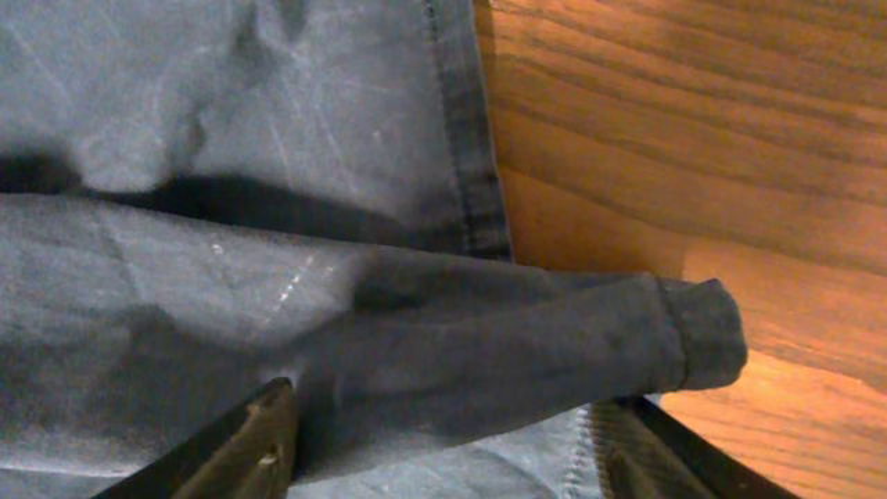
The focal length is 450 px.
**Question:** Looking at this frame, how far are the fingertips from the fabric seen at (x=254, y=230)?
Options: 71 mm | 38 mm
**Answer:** 71 mm

